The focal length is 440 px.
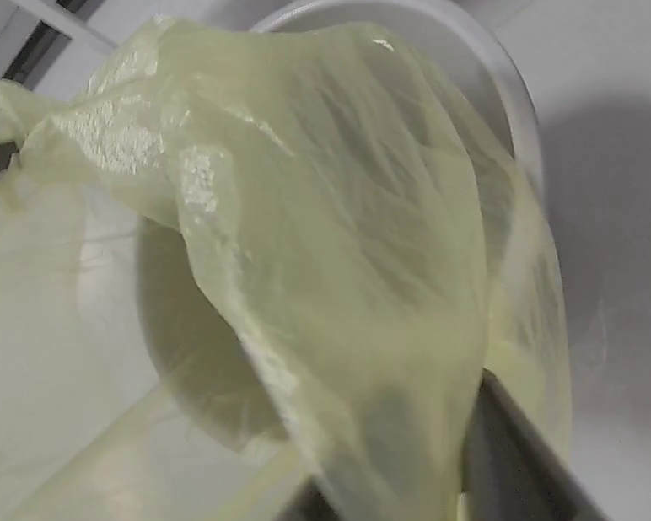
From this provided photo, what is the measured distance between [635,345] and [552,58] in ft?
0.902

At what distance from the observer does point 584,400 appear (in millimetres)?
306

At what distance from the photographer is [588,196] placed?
12.63 inches

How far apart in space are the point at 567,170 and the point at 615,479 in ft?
0.847

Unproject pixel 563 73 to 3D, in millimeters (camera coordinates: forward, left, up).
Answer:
(343, -222, 170)

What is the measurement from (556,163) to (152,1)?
39.33 inches

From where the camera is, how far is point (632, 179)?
299 mm

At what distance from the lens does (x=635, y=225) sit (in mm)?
295

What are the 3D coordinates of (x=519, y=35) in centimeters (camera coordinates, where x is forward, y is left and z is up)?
(37.4, -19.3, 22.5)

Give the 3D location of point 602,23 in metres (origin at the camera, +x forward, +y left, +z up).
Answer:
(0.321, -0.264, 0.221)

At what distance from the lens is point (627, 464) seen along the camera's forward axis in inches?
11.00

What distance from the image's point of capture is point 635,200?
29.6cm

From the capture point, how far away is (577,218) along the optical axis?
1.067ft

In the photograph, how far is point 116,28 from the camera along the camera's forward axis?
3.297 ft

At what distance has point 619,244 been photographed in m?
0.302
